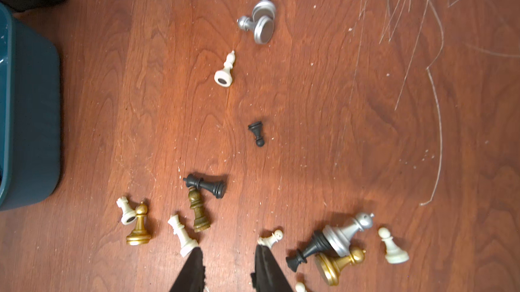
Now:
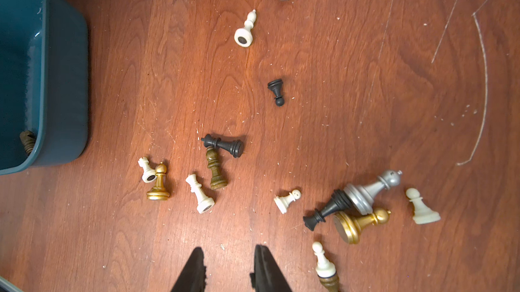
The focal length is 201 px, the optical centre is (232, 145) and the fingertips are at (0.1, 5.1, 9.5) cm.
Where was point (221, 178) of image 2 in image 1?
[205, 219]
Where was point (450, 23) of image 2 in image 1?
[408, 75]
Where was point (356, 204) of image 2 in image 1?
[333, 247]
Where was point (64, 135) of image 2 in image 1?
[34, 173]
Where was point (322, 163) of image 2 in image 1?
[302, 203]
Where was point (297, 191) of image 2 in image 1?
[279, 232]
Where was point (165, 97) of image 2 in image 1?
[145, 133]
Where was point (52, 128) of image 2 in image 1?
[21, 165]
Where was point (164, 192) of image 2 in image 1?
[145, 236]
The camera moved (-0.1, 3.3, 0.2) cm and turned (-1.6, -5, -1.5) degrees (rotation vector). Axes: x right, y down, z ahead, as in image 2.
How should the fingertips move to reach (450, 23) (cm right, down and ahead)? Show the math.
Match in image 1: (408, 75)
Lens distortion: small
Corrected for the turn = (408, 75) rotated by (1.6, 5, 1.5) degrees = (446, 67)
Disparity in y = 67 − 23 = 44 px
Pixels from centre = 67 − 145 = -78 px
Depth = (focal length × move down − pixels from centre × move ahead) / disparity = (201 × 3.3 − (-78) × 0.2) / 44 = (663.3 − (-15.6)) / 44 = 678.9 / 44 = 15.4 cm
Right of the camera ≈ 16.8 cm
Down from the camera ≈ -8.7 cm
Offset = (right, down, depth) − fingertips = (16.8, -8.7, 15.4) − (0.1, 5.1, 9.5) = (16.7, -13.8, 5.9) cm
Would closing now pinch that exact spot? no
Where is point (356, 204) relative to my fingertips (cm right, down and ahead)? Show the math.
Match in image 1: (333, 247)
Lens distortion: small, but non-square pixels can throw off triangulation
Depth ≈ 15.6 cm
Right of the camera ≈ 9.6 cm
Down from the camera ≈ 4.3 cm
Offset = (right, down, depth) − fingertips = (9.6, 4.3, 15.6) − (0.1, 5.1, 9.5) = (9.5, -0.8, 6.1) cm
Would closing now pinch that exact spot? no
